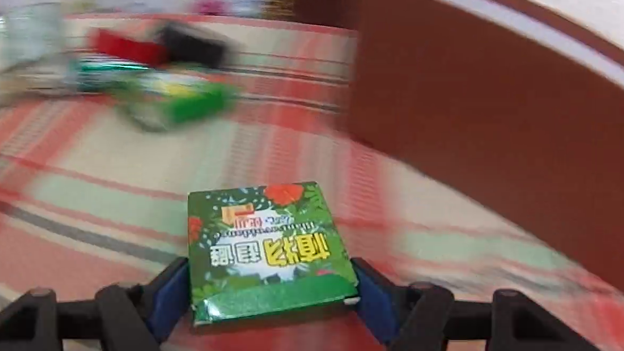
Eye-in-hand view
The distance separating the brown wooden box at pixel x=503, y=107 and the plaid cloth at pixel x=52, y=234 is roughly 23.4 centimetres.
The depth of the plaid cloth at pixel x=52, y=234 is 16.7 centimetres.
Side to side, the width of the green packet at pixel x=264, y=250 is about 5.2 centimetres.
